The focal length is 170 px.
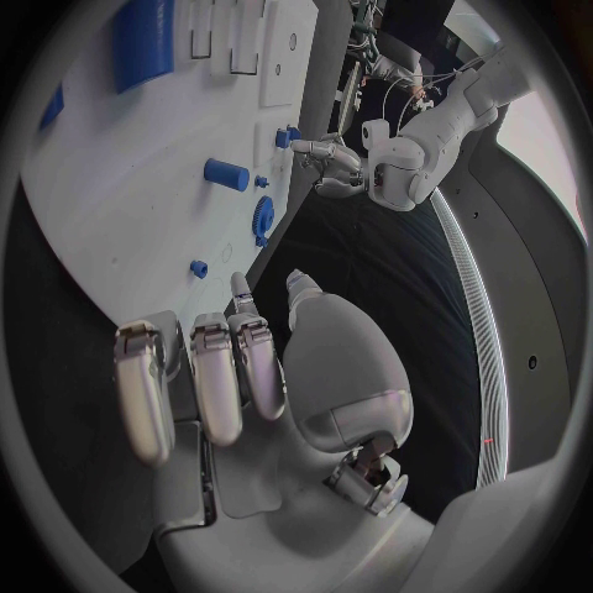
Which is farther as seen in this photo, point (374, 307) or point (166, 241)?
point (374, 307)

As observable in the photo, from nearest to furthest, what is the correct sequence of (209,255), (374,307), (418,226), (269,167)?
(209,255) → (269,167) → (374,307) → (418,226)

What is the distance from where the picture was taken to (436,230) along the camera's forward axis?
175.4cm

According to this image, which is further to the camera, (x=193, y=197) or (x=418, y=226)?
(x=418, y=226)

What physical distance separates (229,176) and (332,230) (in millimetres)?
1038

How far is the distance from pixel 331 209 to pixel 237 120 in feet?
3.880

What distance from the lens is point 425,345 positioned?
803 millimetres

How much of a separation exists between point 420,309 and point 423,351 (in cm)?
26.1

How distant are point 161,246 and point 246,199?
5.66 inches

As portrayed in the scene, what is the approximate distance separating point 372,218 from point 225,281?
4.789 feet

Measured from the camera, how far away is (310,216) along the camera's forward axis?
106.5 cm

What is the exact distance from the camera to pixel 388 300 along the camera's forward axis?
890 mm

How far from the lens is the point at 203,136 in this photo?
9.9cm

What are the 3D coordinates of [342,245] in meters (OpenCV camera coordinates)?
(0.328, -0.267, 1.009)

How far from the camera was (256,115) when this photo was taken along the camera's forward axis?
0.152 m

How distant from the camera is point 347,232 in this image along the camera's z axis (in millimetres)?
1090

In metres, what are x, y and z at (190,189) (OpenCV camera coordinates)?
(-0.082, -0.071, 0.111)

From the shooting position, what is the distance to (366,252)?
3.409 feet

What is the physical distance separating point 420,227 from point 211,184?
2306 mm

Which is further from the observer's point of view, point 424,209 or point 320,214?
point 424,209

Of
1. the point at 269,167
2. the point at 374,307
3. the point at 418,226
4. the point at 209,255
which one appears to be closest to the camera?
the point at 209,255

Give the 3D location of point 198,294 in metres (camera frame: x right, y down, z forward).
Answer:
(-0.106, -0.003, 0.173)

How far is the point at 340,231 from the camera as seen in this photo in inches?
42.24
